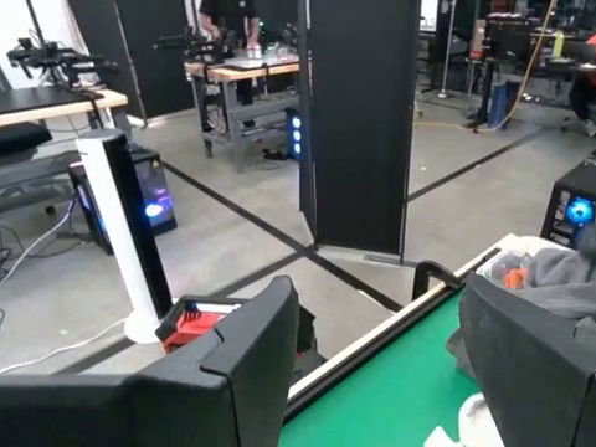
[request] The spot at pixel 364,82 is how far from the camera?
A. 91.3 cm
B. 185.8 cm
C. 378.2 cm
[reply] B. 185.8 cm
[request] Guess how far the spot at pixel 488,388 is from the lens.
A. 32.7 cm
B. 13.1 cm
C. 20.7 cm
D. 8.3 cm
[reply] D. 8.3 cm
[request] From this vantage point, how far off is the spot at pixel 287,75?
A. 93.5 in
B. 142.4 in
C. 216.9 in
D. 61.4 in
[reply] B. 142.4 in
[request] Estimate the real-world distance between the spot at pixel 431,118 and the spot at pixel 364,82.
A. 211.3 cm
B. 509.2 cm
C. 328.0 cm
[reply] C. 328.0 cm
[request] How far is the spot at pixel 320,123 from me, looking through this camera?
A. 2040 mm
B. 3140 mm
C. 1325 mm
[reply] A. 2040 mm
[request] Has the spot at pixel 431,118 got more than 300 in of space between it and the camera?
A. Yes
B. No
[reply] B. No
